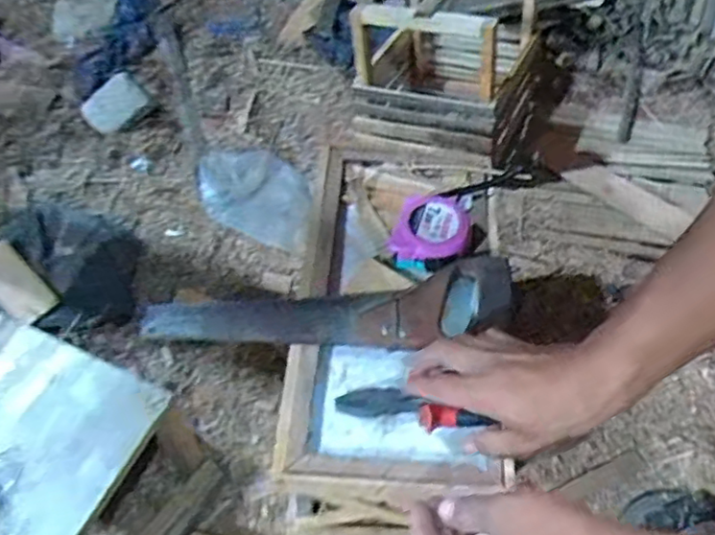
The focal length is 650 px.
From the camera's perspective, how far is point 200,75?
1181 mm

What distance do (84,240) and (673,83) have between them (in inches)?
40.41

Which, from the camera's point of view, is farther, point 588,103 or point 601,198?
point 588,103

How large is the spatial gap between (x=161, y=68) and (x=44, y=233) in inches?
15.82

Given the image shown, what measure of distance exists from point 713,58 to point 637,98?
17.2cm

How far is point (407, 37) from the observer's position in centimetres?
107.2

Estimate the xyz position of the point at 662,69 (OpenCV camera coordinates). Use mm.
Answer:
(562, -365, 1172)

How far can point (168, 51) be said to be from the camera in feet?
3.981

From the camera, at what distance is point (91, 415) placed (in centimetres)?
60.9

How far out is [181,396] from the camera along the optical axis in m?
0.815

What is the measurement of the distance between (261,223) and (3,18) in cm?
63.7

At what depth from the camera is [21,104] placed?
1.105 m

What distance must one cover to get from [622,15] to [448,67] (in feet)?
1.093

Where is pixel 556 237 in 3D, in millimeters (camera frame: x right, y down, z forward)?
(300, -46, 969)

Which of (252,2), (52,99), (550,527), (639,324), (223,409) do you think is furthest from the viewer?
(252,2)

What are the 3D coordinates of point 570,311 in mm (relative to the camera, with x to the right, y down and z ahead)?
(294, 60, 884)

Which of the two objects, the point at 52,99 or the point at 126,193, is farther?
the point at 52,99

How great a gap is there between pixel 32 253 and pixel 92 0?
0.615 metres

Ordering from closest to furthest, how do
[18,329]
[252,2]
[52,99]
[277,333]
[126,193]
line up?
[277,333], [18,329], [126,193], [52,99], [252,2]

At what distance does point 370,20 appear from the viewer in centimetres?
94.2

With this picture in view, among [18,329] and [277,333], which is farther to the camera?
[18,329]

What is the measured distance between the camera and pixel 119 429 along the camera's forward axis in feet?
1.992

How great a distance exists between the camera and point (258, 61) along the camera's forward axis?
1.212 metres
